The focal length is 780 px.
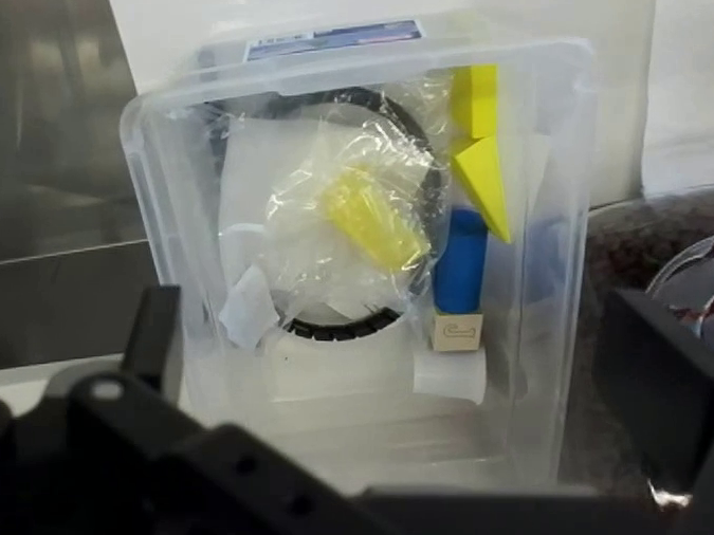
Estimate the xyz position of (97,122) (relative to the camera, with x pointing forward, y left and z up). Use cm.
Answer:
(61.8, 21.5, 12.1)

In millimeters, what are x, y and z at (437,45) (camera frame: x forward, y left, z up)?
(343, -34, 97)

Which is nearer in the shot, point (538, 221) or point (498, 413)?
point (538, 221)

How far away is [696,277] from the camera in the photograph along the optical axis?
0.402 m

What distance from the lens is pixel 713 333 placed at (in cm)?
39.1

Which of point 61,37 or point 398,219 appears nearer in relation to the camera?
point 398,219

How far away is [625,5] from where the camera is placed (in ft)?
1.406

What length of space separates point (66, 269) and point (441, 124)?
1.325ft

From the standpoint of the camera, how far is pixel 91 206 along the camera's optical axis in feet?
2.184

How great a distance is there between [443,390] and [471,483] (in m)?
0.066

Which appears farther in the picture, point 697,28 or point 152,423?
point 697,28

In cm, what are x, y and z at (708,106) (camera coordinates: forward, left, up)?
(46.7, -19.4, 9.1)

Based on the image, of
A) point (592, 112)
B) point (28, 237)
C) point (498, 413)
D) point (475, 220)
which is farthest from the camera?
point (28, 237)

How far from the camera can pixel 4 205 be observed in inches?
25.93

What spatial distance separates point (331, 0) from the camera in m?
0.409

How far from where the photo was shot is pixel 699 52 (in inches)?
17.62

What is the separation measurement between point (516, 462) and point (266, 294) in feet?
0.640

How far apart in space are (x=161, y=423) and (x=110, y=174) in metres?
0.584

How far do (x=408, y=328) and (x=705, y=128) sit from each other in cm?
21.1

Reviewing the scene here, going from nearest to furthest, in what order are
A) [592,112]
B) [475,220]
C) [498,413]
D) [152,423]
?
1. [152,423]
2. [592,112]
3. [475,220]
4. [498,413]

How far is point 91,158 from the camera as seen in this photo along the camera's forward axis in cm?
63.7

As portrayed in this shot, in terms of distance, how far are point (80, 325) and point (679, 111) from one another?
1.522ft

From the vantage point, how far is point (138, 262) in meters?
0.676
